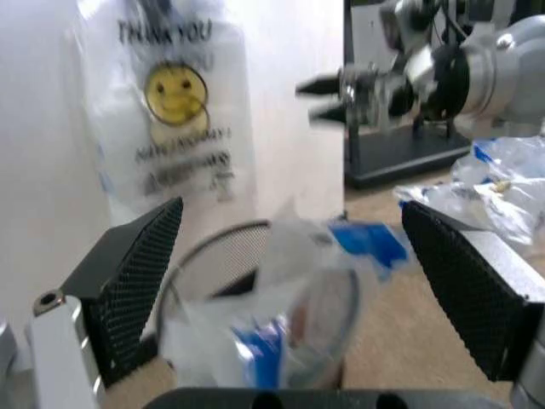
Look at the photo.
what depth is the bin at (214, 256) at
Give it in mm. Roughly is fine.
407
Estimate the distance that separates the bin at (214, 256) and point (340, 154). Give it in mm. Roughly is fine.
576
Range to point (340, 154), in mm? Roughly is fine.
865
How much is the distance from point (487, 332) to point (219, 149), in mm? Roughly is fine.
531
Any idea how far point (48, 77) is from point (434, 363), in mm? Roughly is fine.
769
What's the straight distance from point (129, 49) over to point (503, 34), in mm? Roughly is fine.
516
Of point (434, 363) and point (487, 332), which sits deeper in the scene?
point (434, 363)
